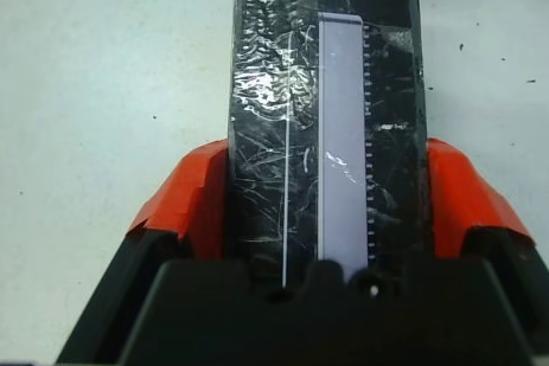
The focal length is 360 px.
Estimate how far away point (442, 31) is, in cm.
17.2
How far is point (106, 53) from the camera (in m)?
0.17
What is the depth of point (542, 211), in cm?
15.3
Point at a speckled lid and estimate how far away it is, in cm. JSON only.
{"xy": [327, 115], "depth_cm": 11.1}
